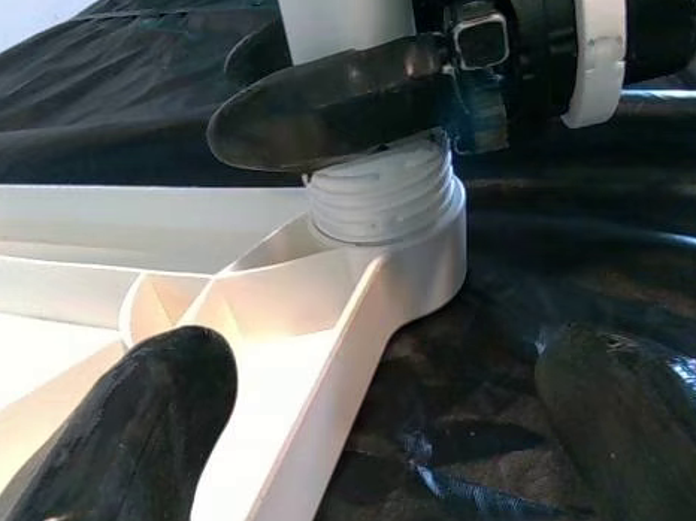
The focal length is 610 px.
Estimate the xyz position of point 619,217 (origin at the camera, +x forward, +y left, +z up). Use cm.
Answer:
(23.5, -10.4, 1.6)

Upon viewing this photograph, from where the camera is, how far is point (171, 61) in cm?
53.1

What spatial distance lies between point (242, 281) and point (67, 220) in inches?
5.22

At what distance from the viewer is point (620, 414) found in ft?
0.255

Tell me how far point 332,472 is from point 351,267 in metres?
0.065

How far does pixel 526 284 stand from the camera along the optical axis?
217 mm

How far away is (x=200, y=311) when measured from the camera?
19.1cm

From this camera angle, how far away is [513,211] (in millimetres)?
250

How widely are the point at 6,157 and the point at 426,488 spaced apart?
327 mm

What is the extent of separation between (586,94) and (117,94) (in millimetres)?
436

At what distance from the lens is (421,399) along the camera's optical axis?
18.6 centimetres

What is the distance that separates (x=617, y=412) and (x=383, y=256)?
4.61 inches

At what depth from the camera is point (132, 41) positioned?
608mm

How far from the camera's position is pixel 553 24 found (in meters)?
0.146

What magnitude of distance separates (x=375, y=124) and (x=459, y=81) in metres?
0.023

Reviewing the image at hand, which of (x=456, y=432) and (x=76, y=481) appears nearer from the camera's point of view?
(x=76, y=481)

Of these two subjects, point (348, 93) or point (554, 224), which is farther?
point (554, 224)

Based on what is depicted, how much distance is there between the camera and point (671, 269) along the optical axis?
20.7 centimetres

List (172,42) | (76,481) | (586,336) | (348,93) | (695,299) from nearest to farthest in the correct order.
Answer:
1. (76,481)
2. (586,336)
3. (348,93)
4. (695,299)
5. (172,42)

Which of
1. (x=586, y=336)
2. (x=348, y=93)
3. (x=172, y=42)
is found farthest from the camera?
(x=172, y=42)

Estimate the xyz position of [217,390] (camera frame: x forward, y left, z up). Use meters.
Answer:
(0.095, 0.021, -0.021)

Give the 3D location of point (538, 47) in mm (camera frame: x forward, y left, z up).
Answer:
(149, -46, 51)

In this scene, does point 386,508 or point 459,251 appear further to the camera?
point 459,251
